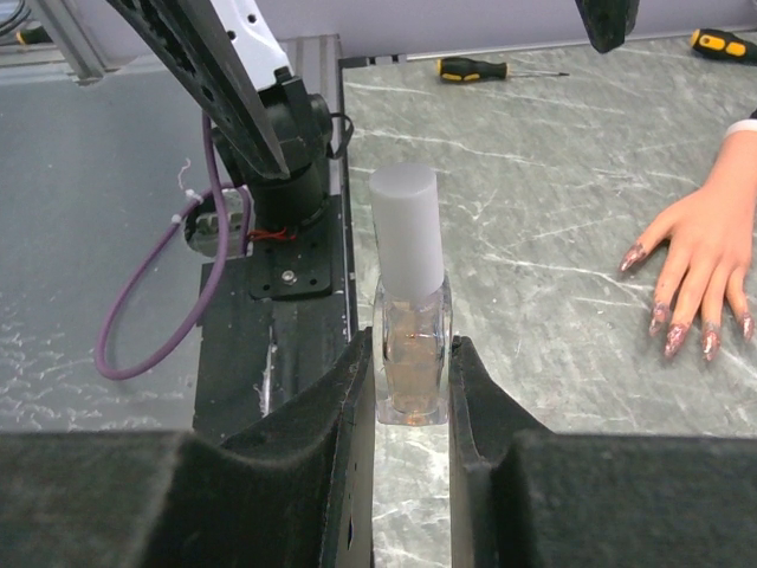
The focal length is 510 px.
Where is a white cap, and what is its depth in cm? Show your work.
Pixel: (401, 182)
Edge pixels: (401, 163), (413, 301)
Size in the image = √((413 - 401)² + (301 - 163)²) = 139 px
True size ≈ 3.2 cm
Distance = focal length × true size / size in the image = 510 × 3.2 / 139 = 11.7 cm
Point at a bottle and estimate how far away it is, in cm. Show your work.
Pixel: (412, 308)
Edge pixels: (375, 295), (450, 294)
Size in the image = √((450 - 375)² + (295 - 294)²) = 75 px
True size ≈ 1.8 cm
Distance = focal length × true size / size in the image = 510 × 1.8 / 75 = 12.2 cm
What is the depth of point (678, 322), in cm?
40.6
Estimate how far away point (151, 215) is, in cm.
49.4
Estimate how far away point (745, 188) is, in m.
0.47
